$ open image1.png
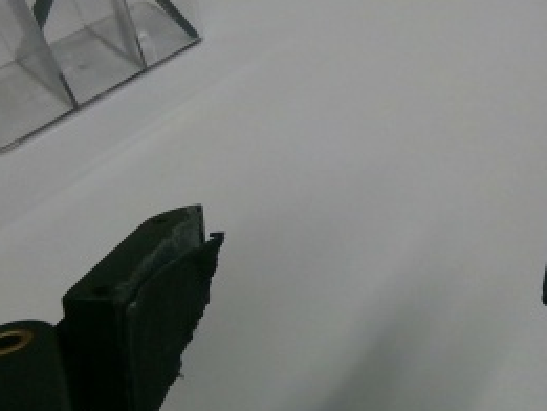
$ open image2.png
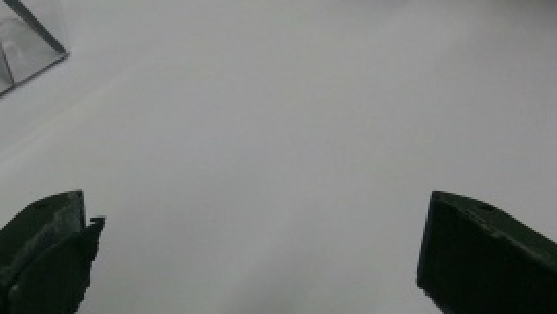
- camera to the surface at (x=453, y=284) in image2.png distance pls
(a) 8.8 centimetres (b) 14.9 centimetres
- a
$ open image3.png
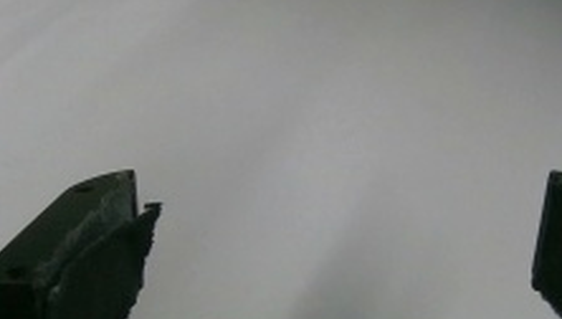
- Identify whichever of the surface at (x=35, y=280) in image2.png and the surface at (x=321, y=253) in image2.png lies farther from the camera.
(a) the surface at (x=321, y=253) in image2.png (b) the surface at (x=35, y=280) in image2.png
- a
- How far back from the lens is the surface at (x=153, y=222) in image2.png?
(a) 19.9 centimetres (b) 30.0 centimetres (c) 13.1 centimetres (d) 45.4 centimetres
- a
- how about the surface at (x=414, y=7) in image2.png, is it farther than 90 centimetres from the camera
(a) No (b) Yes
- a
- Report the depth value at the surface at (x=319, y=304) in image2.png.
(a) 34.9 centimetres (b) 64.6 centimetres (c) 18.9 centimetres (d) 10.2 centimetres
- c
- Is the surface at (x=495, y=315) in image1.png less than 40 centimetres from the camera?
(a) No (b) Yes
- b
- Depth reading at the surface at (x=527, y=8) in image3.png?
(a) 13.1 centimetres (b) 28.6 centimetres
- b
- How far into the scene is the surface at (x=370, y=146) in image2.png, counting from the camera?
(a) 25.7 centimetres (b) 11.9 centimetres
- a
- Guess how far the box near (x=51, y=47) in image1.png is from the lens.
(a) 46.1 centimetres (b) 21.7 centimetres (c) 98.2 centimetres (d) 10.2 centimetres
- b
